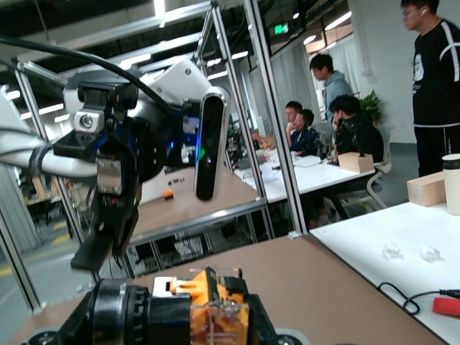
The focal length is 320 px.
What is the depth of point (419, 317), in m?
0.727
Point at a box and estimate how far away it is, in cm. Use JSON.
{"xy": [428, 189], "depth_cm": 124.9}
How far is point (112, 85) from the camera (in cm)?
25.2
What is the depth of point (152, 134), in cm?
29.2
